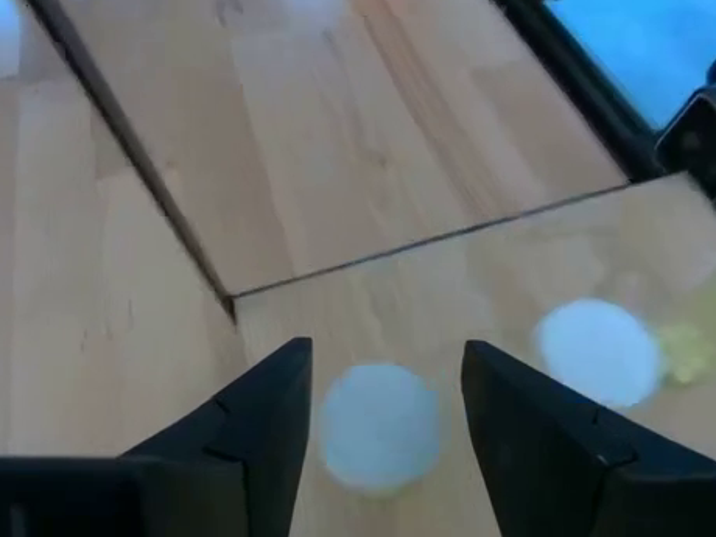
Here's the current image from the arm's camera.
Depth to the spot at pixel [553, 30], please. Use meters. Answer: Depth: 0.34 meters.
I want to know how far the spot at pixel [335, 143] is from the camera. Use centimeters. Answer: The depth is 30 centimeters.
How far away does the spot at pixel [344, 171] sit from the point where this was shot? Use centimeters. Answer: Depth: 29 centimeters.
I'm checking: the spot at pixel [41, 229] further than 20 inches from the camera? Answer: nope
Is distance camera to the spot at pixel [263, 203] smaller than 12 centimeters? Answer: nope
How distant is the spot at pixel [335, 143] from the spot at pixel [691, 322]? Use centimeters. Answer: Approximately 20 centimeters.
